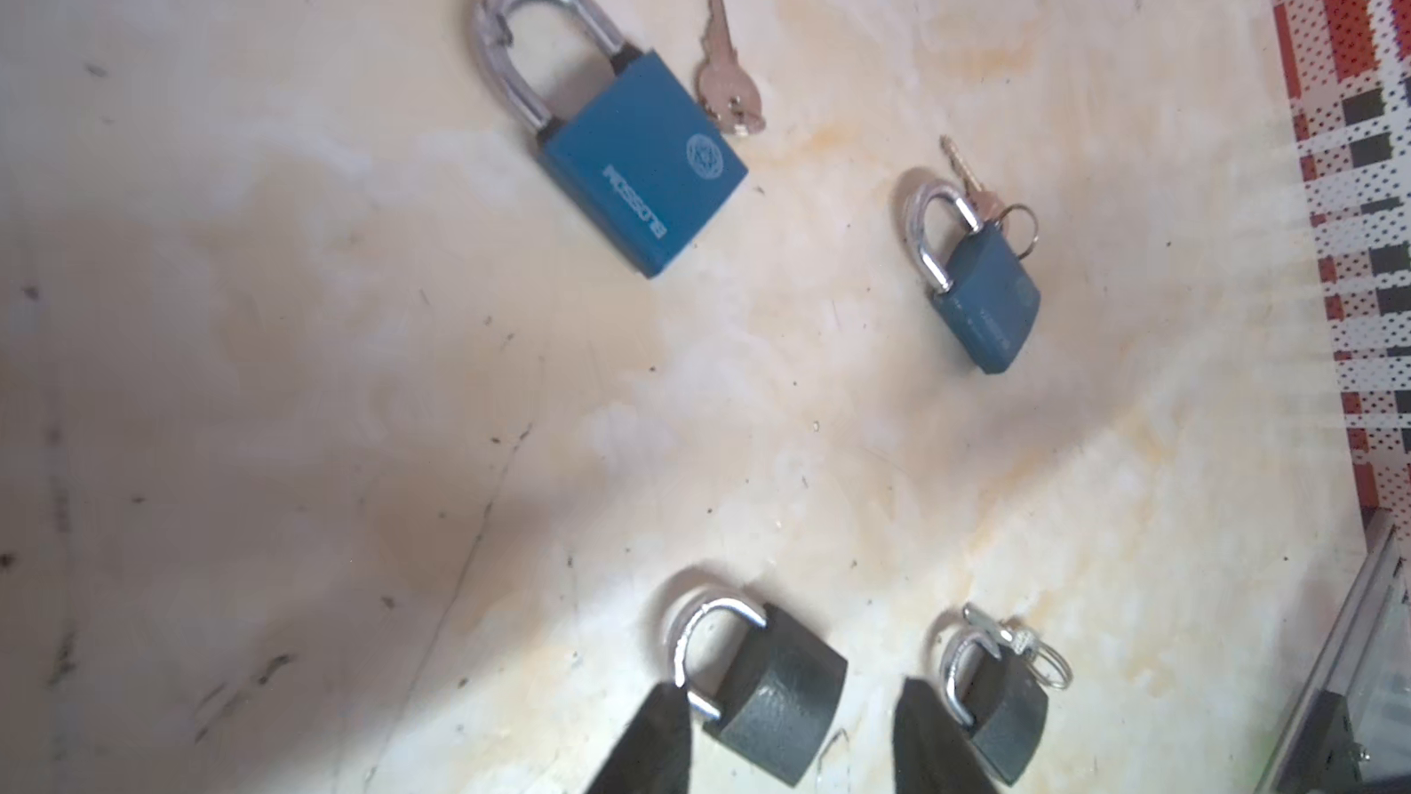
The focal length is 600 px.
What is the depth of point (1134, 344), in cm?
28.1
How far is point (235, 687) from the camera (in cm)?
10.2
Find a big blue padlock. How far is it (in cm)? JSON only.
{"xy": [644, 163], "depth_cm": 13.4}
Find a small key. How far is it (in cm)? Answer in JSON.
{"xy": [727, 88], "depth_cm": 16.2}
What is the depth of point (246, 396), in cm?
10.5
